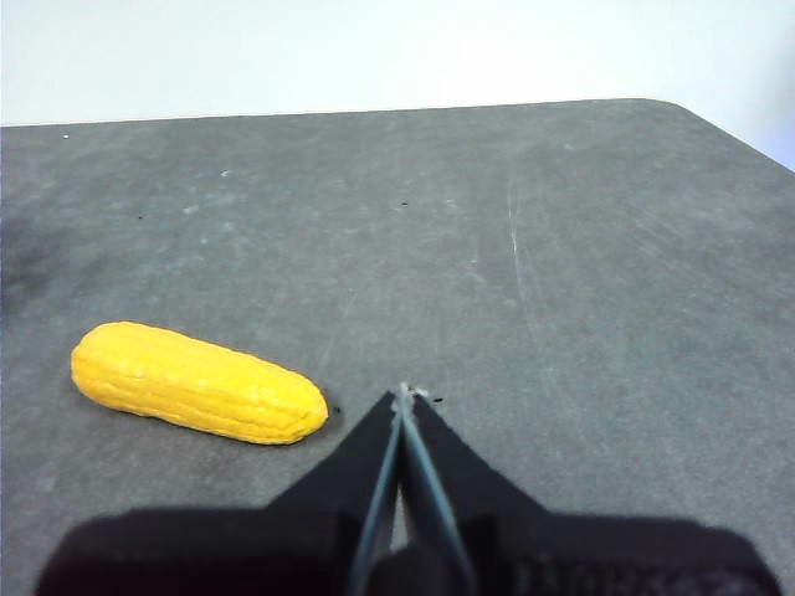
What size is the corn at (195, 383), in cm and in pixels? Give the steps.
Physical size ≈ 13.3 cm
Endpoints: (71, 352), (328, 417)
Size in pixels = √((328 − 71)² + (417 − 352)²) = 265 px
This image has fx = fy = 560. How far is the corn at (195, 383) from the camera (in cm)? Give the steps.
Depth = focal length × physical size ÷ size in pixels = 560 × 13.3 ÷ 265 = 28.1 cm
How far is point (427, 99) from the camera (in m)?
0.711
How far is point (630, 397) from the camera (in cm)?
29.4
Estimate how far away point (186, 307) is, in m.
0.368
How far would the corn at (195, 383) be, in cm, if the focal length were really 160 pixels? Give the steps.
Depth = focal length × physical size ÷ size in pixels = 160 × 13.3 ÷ 265 = 8.0 cm
